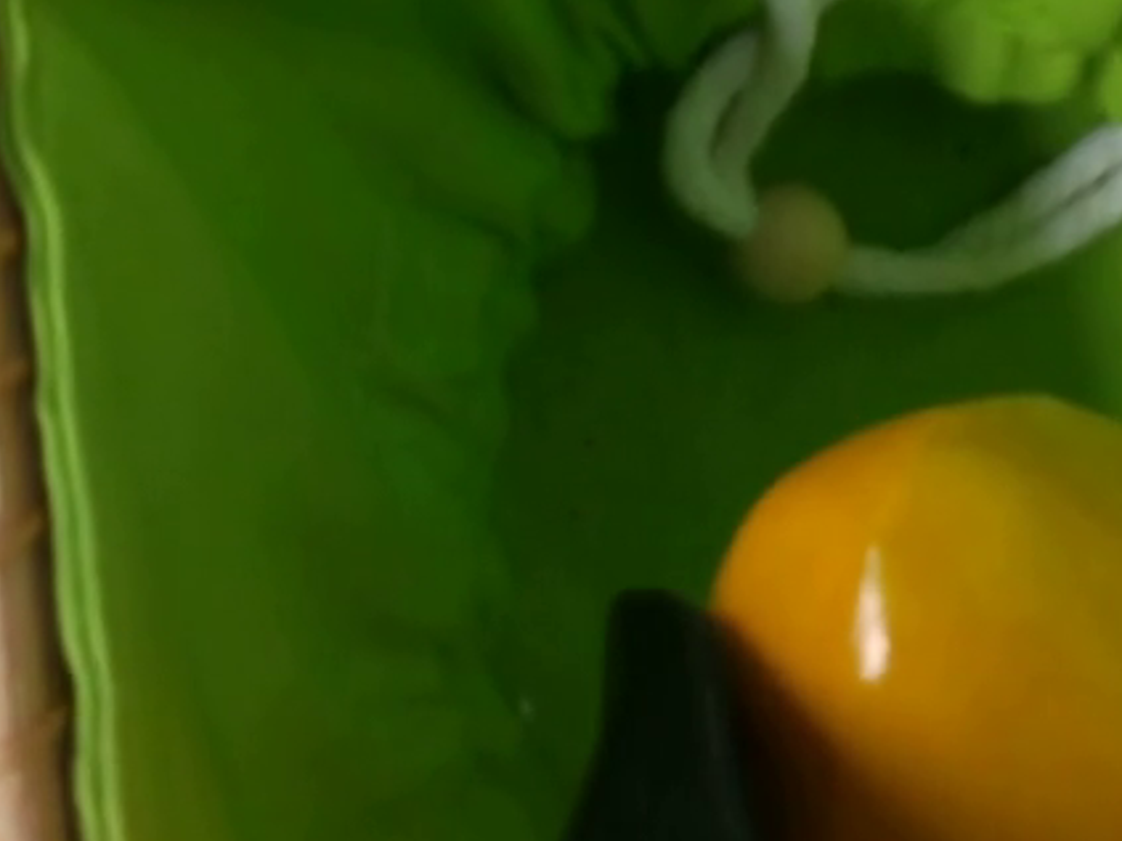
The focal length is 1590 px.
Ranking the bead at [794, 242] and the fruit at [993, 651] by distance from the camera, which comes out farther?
bead

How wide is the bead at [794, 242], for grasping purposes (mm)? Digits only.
13

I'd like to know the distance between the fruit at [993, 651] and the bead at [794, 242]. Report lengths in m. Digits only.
0.102

